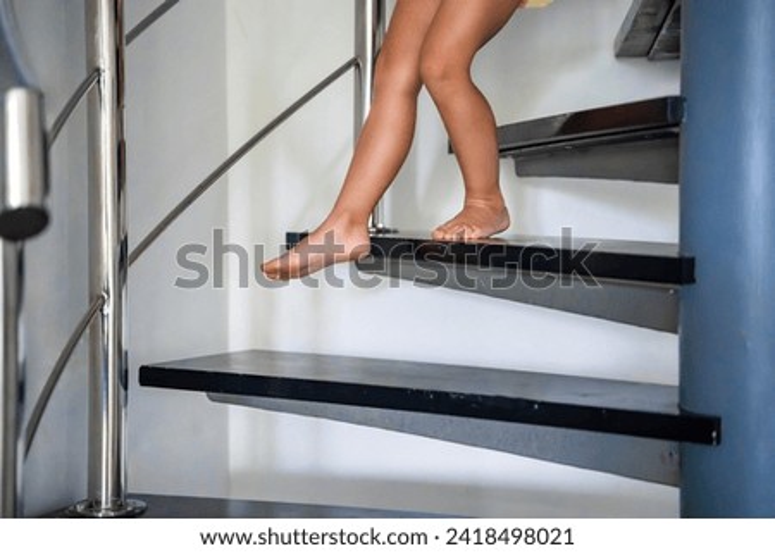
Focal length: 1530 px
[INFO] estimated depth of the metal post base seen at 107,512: 2.025 metres
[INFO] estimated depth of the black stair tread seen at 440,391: 1.897 metres
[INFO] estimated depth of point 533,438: 1.988 metres
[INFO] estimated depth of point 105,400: 2.022 metres
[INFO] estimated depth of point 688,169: 1.774 metres
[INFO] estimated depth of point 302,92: 2.694 metres
